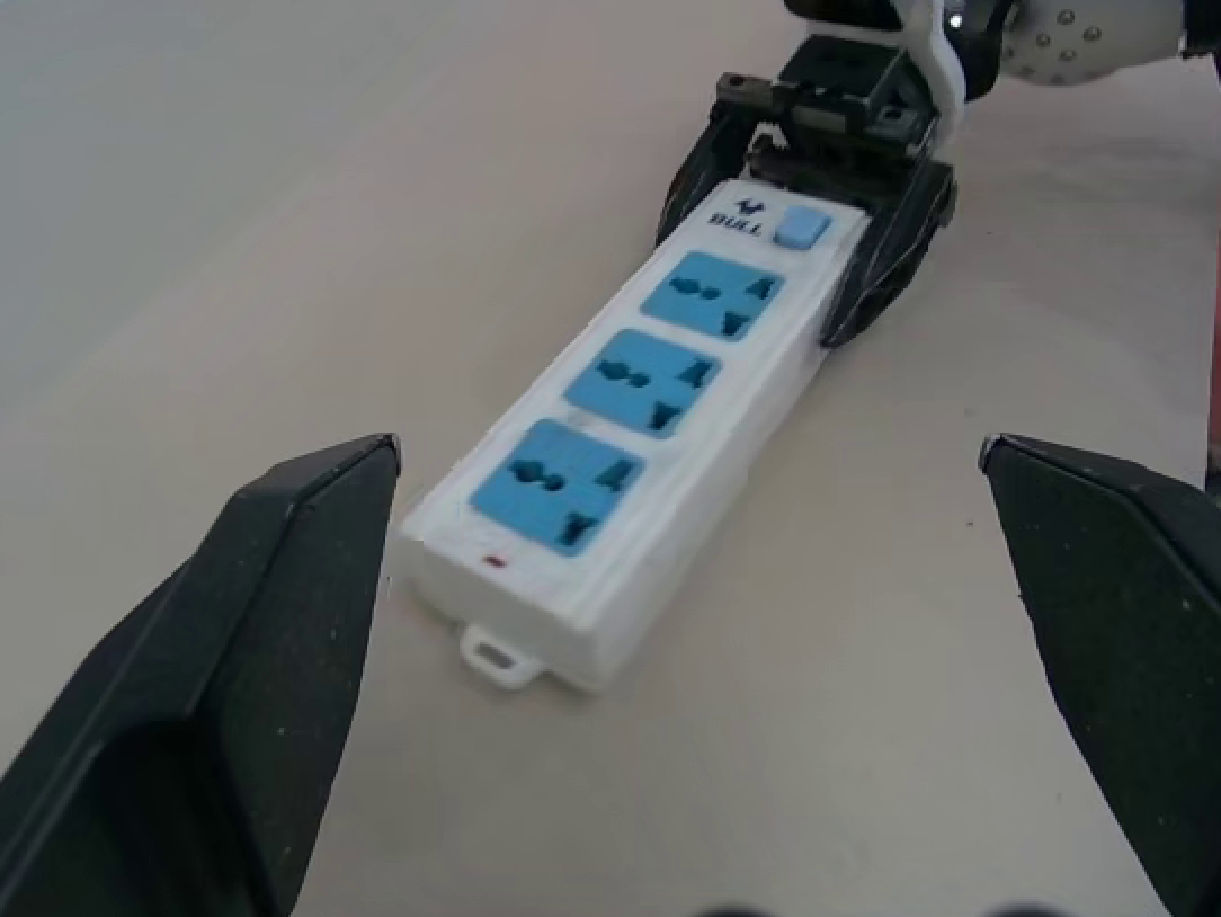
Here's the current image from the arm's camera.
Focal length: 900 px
1. Poking the pale blue switch so it drifts toward the power strip: right or left side, as the camera sees it?
right
2. If you stood behind the camera looking the way it points, which hand would be on the side of the pale blue switch: left or right?
right
